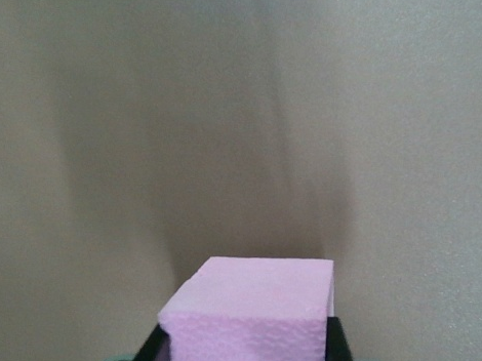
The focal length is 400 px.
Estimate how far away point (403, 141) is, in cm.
18.8
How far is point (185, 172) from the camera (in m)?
0.21
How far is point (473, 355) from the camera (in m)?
0.19
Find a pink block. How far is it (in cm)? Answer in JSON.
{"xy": [246, 322], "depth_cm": 12.9}
